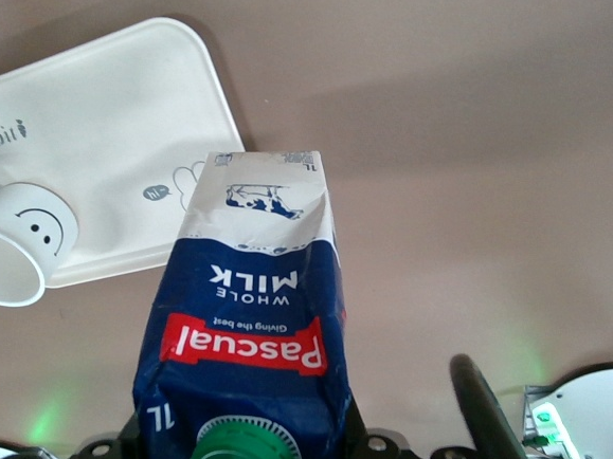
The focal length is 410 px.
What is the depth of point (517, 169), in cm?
37.2
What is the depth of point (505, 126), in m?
0.348
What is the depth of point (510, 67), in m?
0.319
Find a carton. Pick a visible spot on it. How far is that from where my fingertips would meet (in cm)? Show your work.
Where the fingertips would meet: at (249, 402), depth ≈ 16.4 cm
Carton: at (242, 315), depth ≈ 14.8 cm
Forward = object depth - fingertip depth = 14.8 - 16.4 = -1.6 cm
Right of the fingertips ≈ -0.1 cm
Down from the fingertips ≈ -3.7 cm
Total distance = √(forward² + right² + down²) = √((-1.6)² + (-0.1)² + (-3.7)²) = 4.0 cm
